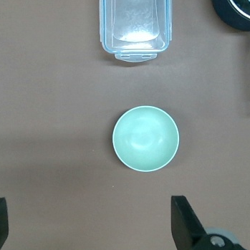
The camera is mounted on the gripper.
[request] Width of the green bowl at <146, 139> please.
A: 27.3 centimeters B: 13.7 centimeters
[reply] B
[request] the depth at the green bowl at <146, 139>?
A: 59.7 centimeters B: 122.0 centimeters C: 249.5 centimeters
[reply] A
